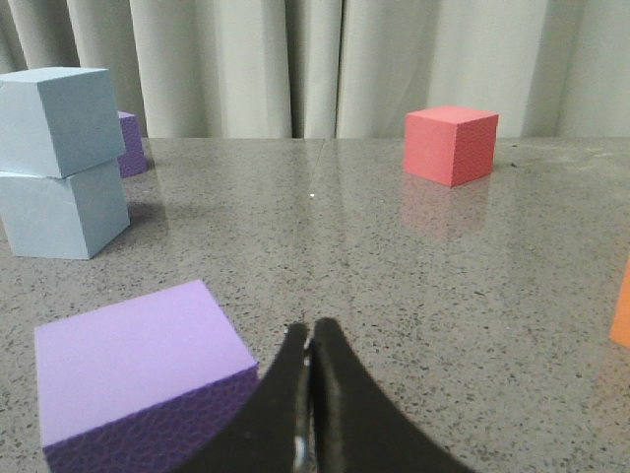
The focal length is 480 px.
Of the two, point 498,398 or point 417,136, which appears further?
point 417,136

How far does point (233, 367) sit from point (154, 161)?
448 millimetres

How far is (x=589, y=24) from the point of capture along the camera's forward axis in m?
0.570

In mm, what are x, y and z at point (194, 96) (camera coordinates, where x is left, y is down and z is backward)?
(158, -173, -655)

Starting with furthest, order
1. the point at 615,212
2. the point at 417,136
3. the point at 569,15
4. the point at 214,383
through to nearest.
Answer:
the point at 569,15 → the point at 417,136 → the point at 615,212 → the point at 214,383

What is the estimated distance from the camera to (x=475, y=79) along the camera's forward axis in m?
0.599

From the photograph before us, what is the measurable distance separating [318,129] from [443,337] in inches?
16.57

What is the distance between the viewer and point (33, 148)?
309 mm

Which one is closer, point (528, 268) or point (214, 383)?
point (214, 383)

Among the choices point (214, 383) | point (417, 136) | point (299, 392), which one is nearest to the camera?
point (299, 392)

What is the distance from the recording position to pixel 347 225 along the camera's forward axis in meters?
0.384

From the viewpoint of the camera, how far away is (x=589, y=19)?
22.37 inches

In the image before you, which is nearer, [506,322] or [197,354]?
[197,354]

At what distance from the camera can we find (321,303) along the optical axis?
287 millimetres

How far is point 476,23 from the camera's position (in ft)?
1.878

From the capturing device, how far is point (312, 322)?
270 millimetres

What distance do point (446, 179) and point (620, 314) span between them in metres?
0.232

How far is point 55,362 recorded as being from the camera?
0.514 feet

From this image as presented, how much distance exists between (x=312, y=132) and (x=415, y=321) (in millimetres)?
407

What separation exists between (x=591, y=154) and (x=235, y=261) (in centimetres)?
42.2

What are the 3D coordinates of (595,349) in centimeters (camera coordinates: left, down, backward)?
(-14.1, 6.2, -24.4)

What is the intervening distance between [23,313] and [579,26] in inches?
24.83

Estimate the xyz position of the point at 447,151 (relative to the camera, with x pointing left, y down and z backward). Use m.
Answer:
(-0.124, -0.067, -0.445)
